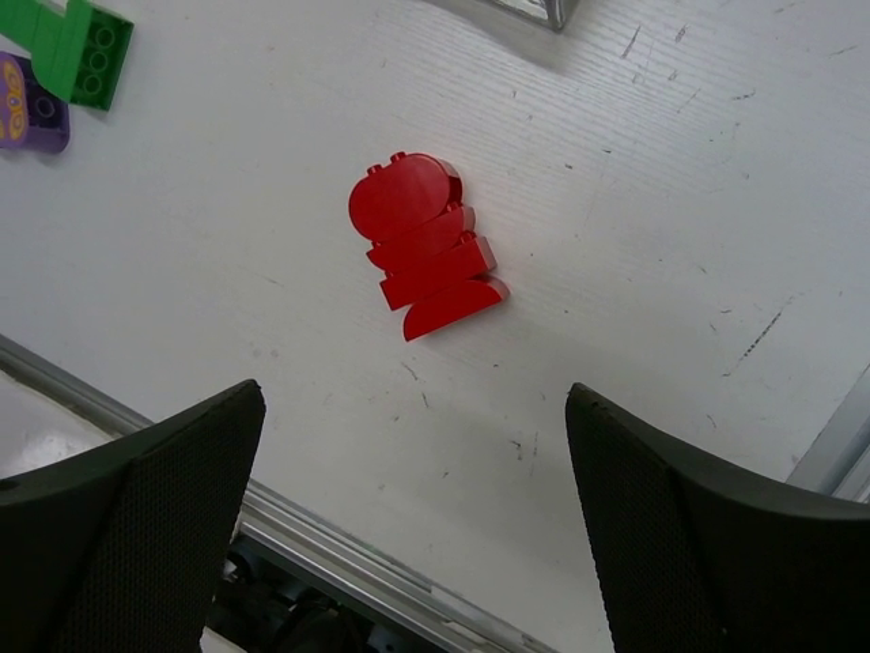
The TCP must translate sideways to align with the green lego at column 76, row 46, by 8.9 in to the left.
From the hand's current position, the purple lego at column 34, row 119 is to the left.
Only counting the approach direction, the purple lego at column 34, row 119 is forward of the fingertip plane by 10.4 in.
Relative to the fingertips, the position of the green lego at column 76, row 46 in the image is higher.
